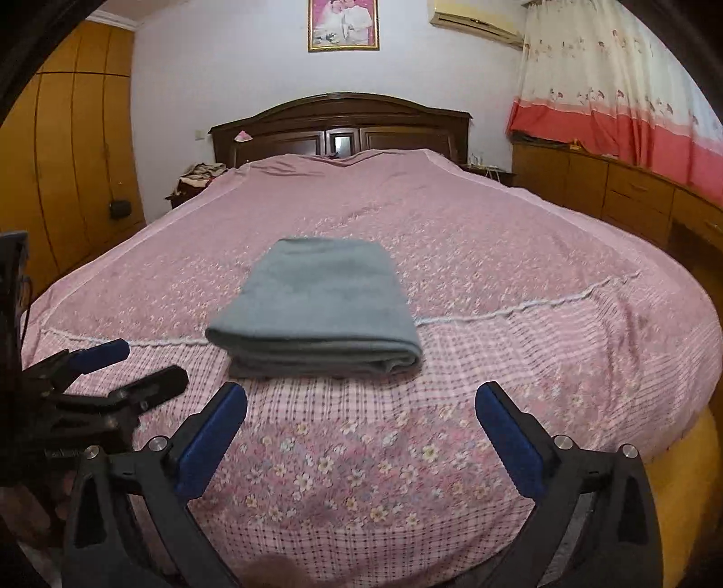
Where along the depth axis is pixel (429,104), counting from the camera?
Approximately 71.9 inches
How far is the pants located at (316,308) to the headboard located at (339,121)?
Approximately 87.3 inches
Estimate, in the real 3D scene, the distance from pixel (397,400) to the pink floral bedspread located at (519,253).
Approximately 14.9 inches
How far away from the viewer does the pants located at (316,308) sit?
Approximately 10.9 inches
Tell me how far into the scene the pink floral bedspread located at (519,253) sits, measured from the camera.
Approximately 17.4 inches
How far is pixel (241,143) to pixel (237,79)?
Approximately 24.8 inches
